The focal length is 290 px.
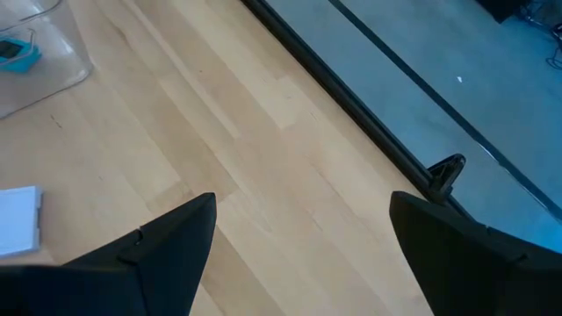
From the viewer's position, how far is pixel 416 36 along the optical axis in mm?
1878

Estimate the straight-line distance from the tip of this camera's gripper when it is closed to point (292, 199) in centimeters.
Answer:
24.3

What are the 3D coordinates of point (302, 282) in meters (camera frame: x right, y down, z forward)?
(0.025, 0.139, 0.315)

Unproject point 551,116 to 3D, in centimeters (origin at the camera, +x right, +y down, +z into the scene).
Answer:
(178.4, -26.7, 185.7)

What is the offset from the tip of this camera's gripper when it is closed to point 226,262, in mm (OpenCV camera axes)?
(-68, 95, 197)

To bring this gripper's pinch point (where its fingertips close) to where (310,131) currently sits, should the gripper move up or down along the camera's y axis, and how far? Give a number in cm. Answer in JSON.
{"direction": "up", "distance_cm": 5.4}

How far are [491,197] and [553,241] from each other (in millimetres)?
384

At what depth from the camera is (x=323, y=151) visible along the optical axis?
0.39 metres

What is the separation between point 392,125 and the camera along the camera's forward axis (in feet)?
5.04

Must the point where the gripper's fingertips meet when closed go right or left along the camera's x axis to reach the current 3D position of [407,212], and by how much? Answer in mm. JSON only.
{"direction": "right", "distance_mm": 32}

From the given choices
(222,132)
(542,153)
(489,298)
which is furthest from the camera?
(542,153)

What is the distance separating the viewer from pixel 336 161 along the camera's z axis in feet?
1.26

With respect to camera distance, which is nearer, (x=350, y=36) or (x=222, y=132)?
(x=222, y=132)

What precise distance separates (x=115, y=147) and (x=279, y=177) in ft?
0.64

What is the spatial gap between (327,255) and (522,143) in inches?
78.06

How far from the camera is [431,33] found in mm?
1926

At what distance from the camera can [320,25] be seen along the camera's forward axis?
1712 millimetres

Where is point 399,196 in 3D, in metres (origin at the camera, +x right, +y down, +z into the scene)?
(0.043, 0.014, 0.101)

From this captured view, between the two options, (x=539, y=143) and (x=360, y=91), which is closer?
(x=360, y=91)

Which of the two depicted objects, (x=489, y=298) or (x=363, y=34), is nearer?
(x=489, y=298)

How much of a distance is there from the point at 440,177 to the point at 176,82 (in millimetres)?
374

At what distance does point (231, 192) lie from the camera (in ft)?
1.10

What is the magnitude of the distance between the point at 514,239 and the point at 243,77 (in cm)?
37.8

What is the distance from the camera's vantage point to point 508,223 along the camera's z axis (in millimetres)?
1462

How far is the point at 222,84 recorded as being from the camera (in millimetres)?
393

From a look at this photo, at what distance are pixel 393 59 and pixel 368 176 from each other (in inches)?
63.10

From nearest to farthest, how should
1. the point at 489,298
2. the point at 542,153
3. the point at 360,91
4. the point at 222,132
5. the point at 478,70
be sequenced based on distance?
the point at 489,298
the point at 222,132
the point at 360,91
the point at 542,153
the point at 478,70
